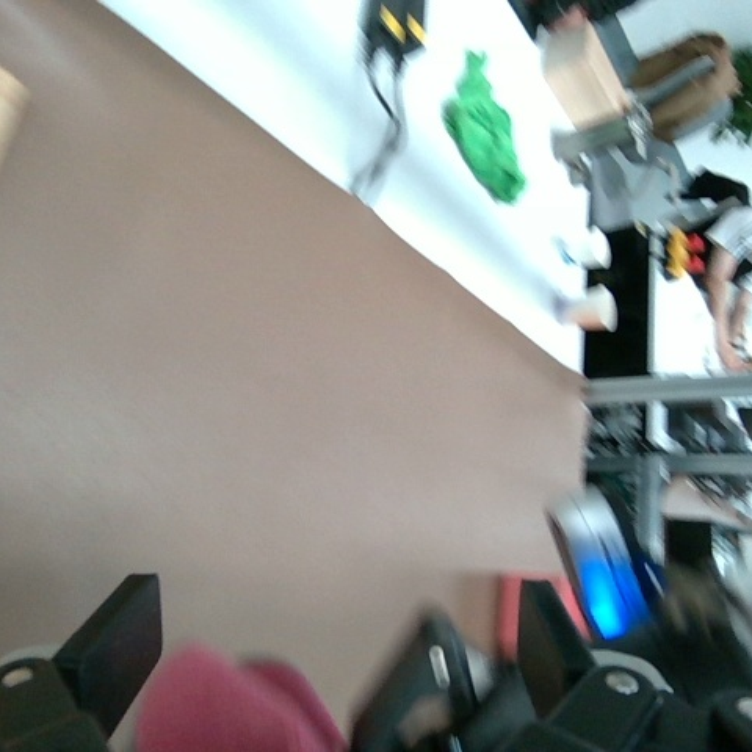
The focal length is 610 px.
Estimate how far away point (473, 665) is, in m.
0.22
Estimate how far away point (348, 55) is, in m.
0.72
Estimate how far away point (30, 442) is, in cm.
41.5
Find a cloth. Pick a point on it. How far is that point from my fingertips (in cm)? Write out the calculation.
Where the fingertips would meet: pixel (341, 612), depth: about 16.4 cm
Cloth: pixel (477, 121), depth: about 94.2 cm
Ahead = object depth - fingertip depth = 94.2 - 16.4 = 77.8 cm
Right of the fingertips: about 16.3 cm
Down from the fingertips: about -47.0 cm
Distance = sqrt(ahead^2 + right^2 + down^2) = sqrt(77.8^2 + 16.3^2 + (-47.0)^2) = 92.3 cm
